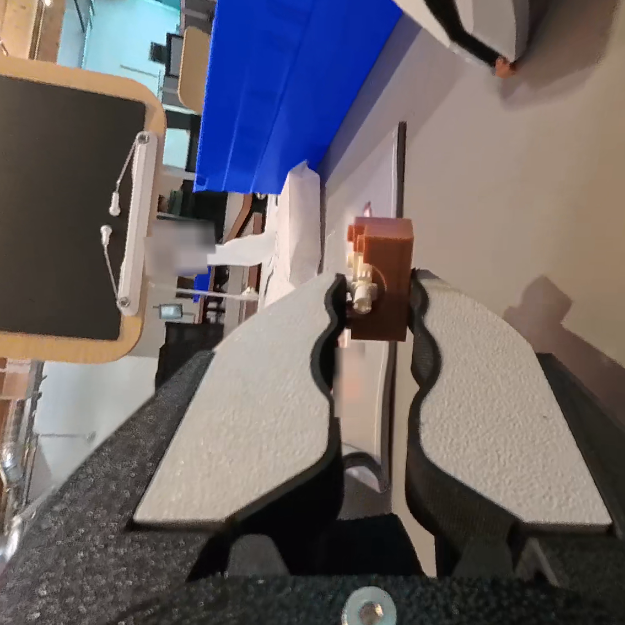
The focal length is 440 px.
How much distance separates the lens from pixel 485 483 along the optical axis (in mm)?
64

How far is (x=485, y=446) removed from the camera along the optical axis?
0.228 ft

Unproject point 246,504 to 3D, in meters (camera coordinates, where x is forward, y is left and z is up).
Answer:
(0.066, 0.009, -0.028)

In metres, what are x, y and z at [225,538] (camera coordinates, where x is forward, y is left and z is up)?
(0.064, 0.011, -0.031)

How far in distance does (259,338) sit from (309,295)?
0.02 metres

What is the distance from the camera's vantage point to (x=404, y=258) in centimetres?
11.5

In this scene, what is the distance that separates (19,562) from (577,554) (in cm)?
7.3

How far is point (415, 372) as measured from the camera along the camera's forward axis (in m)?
0.11

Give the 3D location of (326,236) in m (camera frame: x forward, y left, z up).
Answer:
(0.356, -0.014, 0.060)

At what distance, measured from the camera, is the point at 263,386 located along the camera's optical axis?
0.286ft

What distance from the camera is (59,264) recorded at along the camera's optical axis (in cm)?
56.1

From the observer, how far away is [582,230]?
0.12m

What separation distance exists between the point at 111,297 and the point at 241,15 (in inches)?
15.18

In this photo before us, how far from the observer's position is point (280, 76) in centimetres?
30.9

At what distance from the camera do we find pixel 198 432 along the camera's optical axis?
0.260 feet
